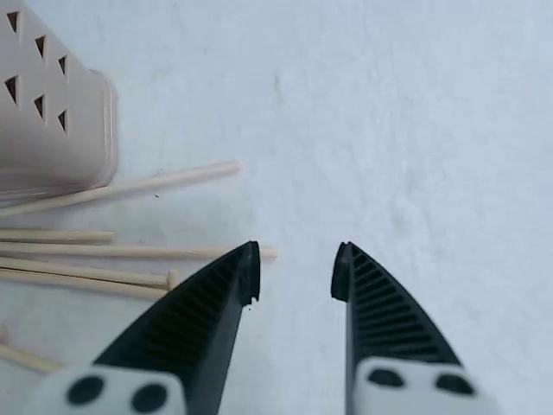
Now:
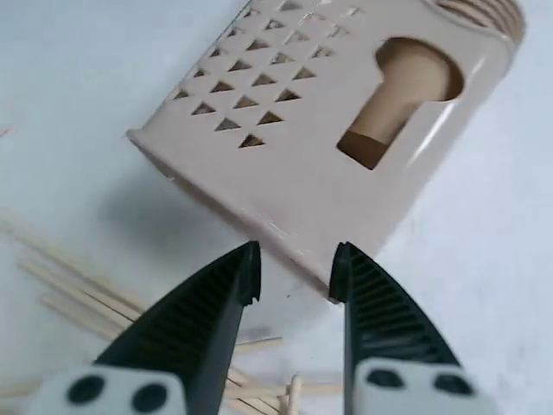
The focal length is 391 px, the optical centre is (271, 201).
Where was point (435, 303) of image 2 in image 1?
[313, 162]
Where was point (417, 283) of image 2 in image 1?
[292, 147]
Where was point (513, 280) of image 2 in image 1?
[390, 116]
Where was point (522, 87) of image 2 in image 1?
out of view
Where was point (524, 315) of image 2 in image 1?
[407, 148]
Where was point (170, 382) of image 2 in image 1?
on the gripper
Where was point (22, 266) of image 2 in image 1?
out of view
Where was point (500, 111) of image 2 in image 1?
out of view
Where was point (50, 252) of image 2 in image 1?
out of view
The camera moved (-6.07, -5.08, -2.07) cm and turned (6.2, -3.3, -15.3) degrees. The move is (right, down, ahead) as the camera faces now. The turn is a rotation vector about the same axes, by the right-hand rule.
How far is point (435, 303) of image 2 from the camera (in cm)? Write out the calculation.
Same point in image 1: (313, 162)
Lens distortion: small
Corrected for the turn = (313, 162) rotated by (-6.2, 3.3, 15.3) degrees = (339, 219)
Parallax in x = 339 - 435 = -96 px
Pixels from centre = 339 - 271 = 68 px
Depth = (focal length * move right - pixels from centre * move ahead) / parallax = (391 * (-6.07) - 68 * (-2.07)) / (-96) = (-2373.37 - (-140.76)) / (-96) = -2232.61 / (-96) = 23.3 cm
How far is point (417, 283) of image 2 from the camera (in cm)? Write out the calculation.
Same point in image 1: (292, 147)
Lens distortion: small
Corrected for the turn = (292, 147) rotated by (-6.2, 3.3, 15.3) degrees = (322, 199)
Parallax in x = 322 - 417 = -95 px
Pixels from centre = 322 - 271 = 51 px
Depth = (focal length * move right - pixels from centre * move ahead) / parallax = (391 * (-6.07) - 51 * (-2.07)) / (-95) = (-2373.37 - (-105.57)) / (-95) = -2267.8 / (-95) = 23.9 cm
